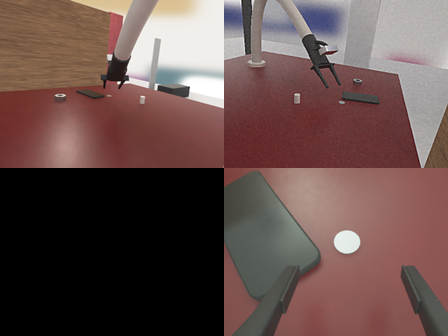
What is the depth value of point column 380, row 203?
The depth of point column 380, row 203 is 8.1 in.
Where along the depth axis is the phone seen at column 260, row 233, counting from the camera?
The distance from the camera to the phone seen at column 260, row 233 comes out to 7.2 in.
Judging from the image, how far is point column 369, row 319 from the phone seen at column 260, row 233?
Taking depth into account, point column 369, row 319 and the phone seen at column 260, row 233 are 4.7 in apart.
Is it point column 326, row 328 or point column 374, row 175 that's closer to the camera?
Comparing point column 326, row 328 and point column 374, row 175, the smaller distance from the camera belongs to point column 326, row 328.
